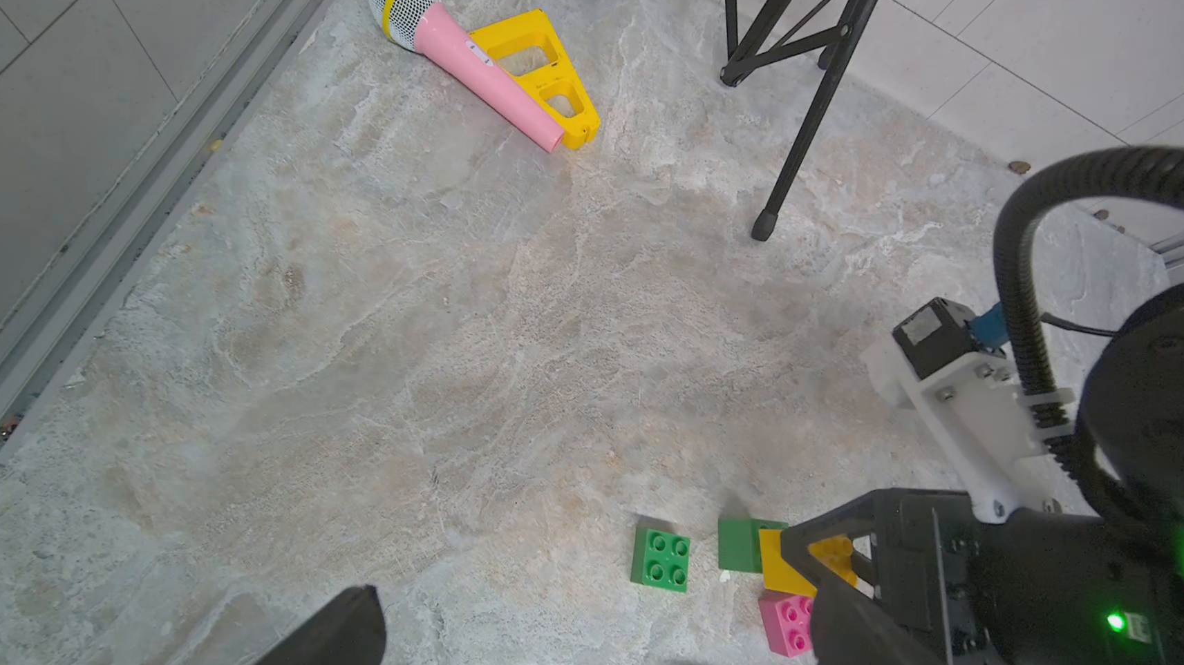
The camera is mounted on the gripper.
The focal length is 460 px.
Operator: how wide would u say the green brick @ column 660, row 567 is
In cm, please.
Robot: 3.6
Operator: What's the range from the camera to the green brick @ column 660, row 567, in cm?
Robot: 29.4
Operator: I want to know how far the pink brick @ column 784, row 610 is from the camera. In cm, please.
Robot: 30.8
